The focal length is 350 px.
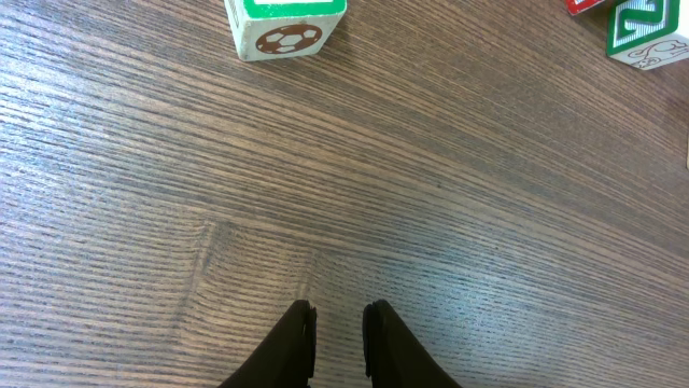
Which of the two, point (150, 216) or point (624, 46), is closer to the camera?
point (150, 216)

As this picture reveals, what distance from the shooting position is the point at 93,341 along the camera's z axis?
104 mm

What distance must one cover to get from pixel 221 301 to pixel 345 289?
0.044 metres

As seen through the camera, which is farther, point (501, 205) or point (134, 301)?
point (501, 205)

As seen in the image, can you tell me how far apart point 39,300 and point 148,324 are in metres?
0.030

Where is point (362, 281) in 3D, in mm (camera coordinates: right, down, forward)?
(7, 33, 134)

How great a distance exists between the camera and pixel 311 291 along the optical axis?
0.128 m

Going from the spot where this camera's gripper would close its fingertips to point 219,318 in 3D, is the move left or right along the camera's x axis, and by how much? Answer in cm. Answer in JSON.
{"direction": "left", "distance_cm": 4.1}

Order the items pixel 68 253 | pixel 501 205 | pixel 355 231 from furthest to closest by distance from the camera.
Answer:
pixel 501 205, pixel 355 231, pixel 68 253

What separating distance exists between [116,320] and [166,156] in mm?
53

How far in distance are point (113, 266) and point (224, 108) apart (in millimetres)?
61

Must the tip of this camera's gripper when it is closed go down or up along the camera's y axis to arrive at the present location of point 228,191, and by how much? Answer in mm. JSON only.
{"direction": "up", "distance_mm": 35}

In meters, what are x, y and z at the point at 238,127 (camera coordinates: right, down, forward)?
(-0.037, -0.023, 0.120)

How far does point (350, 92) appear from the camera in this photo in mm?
134

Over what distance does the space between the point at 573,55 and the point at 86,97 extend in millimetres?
211

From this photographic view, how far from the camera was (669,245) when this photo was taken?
19.9cm

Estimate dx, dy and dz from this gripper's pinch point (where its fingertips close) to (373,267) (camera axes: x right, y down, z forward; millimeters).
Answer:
(12, -5, 41)

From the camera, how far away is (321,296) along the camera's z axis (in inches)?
5.06

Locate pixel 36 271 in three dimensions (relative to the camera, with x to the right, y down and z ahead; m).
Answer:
(-0.089, 0.022, 0.100)

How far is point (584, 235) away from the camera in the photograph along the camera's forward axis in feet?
0.576

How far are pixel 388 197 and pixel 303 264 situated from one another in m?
0.042

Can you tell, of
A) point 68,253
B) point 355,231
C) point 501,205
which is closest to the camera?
point 68,253

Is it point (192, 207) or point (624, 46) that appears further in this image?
point (624, 46)

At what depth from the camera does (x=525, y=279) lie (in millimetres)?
162

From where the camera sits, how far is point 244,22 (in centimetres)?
9.8

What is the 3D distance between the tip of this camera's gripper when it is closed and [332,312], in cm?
3.6

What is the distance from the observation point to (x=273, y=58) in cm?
12.3
